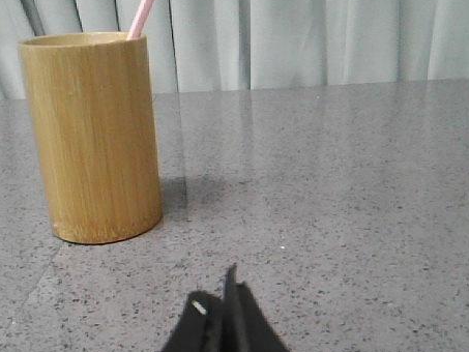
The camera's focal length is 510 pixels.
<question>Tell me the distance from the viewpoint to the bamboo cylinder. A rough figure will do. Tell me briefly.</question>
<answer>The camera is separated from the bamboo cylinder by 31 cm.</answer>
<question>Does a 6 cm opening suffice to grasp the bamboo cylinder across its width?</question>
<answer>nope</answer>
<question>Can u tell how long the bamboo cylinder is
A rough figure will do. Tell me briefly.</question>
<answer>Based on the photo, the length of the bamboo cylinder is estimated at 15 cm.</answer>
